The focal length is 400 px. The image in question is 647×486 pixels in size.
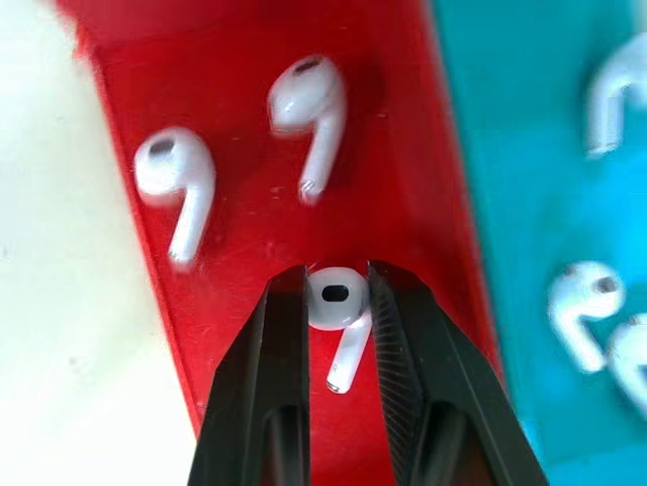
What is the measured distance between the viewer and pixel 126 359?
116mm

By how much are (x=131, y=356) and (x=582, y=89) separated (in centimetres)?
14.8

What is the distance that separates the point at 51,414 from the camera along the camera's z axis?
0.388 ft

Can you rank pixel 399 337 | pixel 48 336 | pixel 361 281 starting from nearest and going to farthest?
pixel 399 337 → pixel 361 281 → pixel 48 336

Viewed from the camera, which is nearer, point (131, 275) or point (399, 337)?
point (399, 337)

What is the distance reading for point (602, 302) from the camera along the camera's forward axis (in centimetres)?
10.8

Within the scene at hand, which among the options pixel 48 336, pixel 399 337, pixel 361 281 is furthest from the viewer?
pixel 48 336

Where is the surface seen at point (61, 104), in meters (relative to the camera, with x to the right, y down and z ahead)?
(-0.072, -0.039, 0.111)

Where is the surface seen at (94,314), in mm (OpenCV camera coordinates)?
(-65, 21, 116)

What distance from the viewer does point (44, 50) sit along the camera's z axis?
0.358 ft

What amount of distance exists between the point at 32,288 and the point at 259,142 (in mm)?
79

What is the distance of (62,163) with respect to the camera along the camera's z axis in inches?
4.44

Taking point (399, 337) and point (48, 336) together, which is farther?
point (48, 336)

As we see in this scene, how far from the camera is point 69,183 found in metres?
0.11

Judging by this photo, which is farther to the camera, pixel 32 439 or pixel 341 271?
pixel 32 439

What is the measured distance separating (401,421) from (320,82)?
0.08m

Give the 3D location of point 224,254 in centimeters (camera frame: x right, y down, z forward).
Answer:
(-2.6, 0.3, 11.1)

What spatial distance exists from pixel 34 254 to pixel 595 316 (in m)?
0.16

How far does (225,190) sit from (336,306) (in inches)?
1.73

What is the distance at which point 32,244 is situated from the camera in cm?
11.5

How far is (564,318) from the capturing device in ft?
0.36

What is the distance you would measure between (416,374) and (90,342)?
99 millimetres

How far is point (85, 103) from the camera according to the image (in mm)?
111
